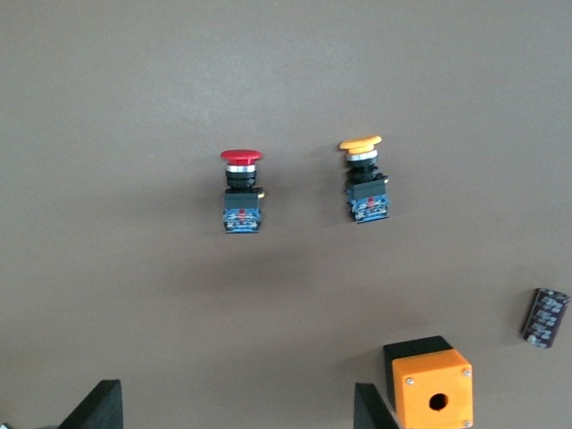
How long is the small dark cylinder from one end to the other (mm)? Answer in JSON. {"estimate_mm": 66}
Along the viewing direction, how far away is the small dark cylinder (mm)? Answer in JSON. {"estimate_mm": 437}
